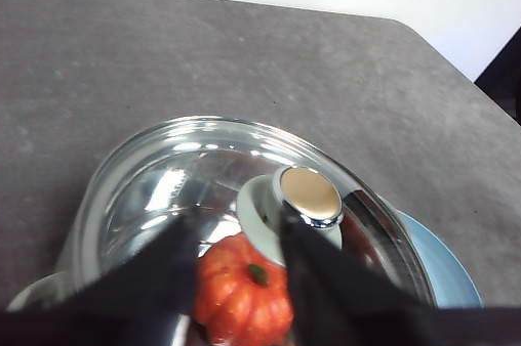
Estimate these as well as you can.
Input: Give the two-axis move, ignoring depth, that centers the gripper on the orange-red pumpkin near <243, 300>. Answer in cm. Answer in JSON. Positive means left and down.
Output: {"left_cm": -0.2, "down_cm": 14.1}
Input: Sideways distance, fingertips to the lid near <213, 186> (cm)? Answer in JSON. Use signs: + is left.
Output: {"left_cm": 2.2}
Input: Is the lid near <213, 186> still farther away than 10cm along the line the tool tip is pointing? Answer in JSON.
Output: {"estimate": true}
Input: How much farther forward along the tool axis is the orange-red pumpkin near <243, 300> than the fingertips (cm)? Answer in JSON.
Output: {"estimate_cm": 13.0}
